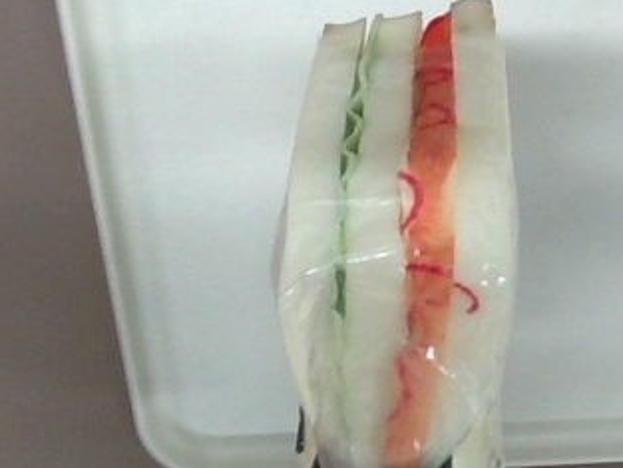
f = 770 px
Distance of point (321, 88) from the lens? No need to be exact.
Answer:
0.19 m.
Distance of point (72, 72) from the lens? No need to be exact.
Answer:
0.32 m.
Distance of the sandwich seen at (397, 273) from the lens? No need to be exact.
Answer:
0.15 m.
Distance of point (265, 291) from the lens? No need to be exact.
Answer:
0.36 m.
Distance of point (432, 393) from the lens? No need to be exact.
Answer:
0.14 m.
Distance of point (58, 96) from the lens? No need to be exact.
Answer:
0.34 m.
